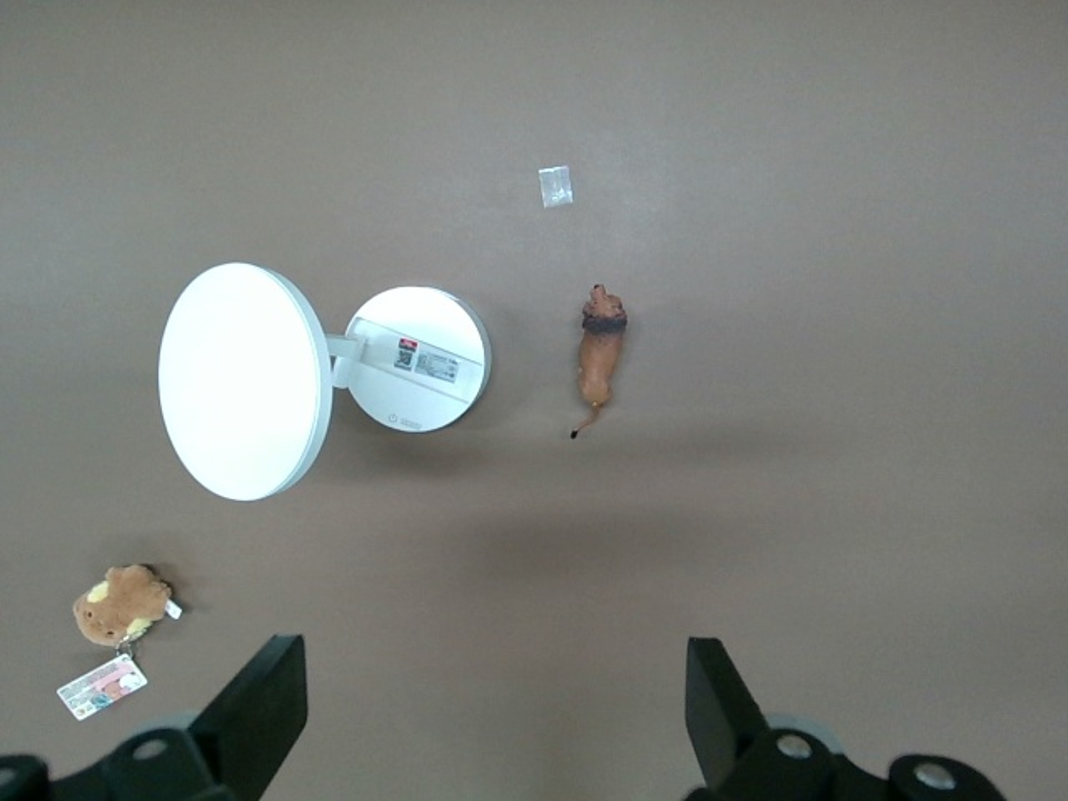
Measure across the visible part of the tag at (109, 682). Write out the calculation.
True size ~ 8.2 cm
Endpoints: (67, 706), (138, 667)
Apparent size = sqrt((138 - 67)**2 + (706 - 667)**2) = 81 px
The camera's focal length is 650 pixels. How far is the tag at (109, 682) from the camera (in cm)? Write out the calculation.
Depth = focal length * true size / apparent size = 650 * 8.2 / 81 = 65.8 cm
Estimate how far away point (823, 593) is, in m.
0.56
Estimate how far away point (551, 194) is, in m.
0.52
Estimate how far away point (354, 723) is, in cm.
61.5
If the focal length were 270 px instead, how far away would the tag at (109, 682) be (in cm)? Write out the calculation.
Depth = focal length * true size / apparent size = 270 * 8.2 / 81 = 27.3 cm
